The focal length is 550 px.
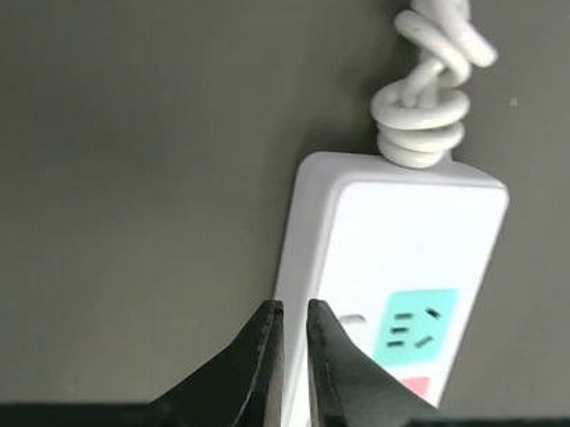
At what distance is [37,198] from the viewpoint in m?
0.168

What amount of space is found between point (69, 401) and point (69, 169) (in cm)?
8.8

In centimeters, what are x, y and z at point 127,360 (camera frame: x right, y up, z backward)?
(-5.8, -5.5, -20.0)

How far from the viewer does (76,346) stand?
0.624 ft

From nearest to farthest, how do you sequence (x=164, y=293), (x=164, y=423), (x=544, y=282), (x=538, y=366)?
(x=164, y=423) → (x=164, y=293) → (x=544, y=282) → (x=538, y=366)

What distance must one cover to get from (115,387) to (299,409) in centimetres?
7.0

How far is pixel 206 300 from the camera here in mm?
205

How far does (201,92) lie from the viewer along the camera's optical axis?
177mm

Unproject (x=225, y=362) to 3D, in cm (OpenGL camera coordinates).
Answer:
(-1.1, -2.7, -9.7)

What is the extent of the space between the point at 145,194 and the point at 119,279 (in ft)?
0.105

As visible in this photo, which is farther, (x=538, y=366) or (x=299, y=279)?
(x=538, y=366)

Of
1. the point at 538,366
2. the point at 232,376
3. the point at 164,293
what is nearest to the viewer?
the point at 232,376

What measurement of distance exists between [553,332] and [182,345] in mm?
219

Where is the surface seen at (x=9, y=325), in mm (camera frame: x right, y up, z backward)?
(-91, -37, -178)

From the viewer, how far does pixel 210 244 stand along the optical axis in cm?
19.7

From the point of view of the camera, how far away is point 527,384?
1.037 ft

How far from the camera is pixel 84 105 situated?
164mm

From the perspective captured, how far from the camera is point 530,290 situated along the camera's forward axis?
283 mm

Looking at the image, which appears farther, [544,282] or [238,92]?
[544,282]

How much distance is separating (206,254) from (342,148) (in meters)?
0.064

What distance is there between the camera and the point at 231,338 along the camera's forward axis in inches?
8.48

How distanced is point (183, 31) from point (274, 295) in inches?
4.02

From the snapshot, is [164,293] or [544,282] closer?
[164,293]
